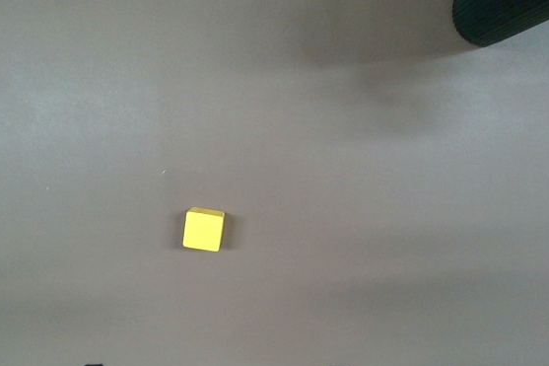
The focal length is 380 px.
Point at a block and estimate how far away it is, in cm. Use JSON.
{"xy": [205, 222], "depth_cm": 51.9}
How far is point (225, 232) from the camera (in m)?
0.569
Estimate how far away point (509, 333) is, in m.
0.605
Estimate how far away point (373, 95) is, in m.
0.528
